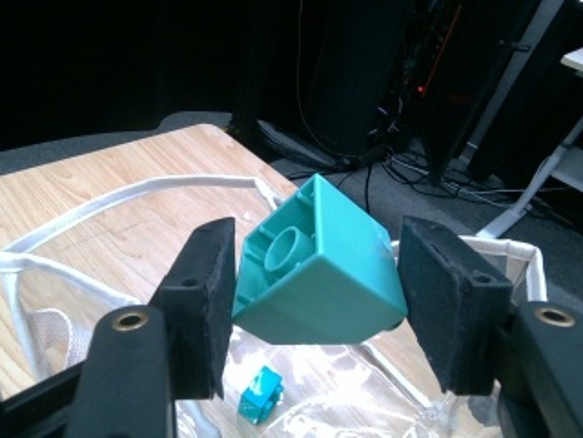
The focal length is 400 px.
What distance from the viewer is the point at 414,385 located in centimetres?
36.1

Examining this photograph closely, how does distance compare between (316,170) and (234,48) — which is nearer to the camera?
(234,48)

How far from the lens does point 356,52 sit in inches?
58.76

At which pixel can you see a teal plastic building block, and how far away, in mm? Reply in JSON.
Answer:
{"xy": [314, 269], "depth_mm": 83}

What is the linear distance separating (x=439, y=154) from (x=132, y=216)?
1.63m

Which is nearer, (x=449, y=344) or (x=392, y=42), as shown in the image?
(x=449, y=344)

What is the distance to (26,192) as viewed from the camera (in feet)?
1.49

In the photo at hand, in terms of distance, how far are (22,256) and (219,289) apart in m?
0.17

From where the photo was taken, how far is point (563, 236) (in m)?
1.85

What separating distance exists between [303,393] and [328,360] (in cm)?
4.2

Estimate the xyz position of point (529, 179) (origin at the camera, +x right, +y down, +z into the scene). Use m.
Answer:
(1.149, -0.190, 1.926)

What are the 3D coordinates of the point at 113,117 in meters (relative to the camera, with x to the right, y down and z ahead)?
(-0.643, -0.365, 1.413)

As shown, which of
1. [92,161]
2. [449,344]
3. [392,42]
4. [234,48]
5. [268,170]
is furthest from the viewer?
[234,48]

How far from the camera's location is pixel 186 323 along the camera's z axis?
0.226ft

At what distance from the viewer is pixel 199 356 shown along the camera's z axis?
0.07 metres

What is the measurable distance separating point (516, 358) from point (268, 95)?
5.691ft

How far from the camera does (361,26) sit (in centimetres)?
143.6

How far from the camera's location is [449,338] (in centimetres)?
7.4
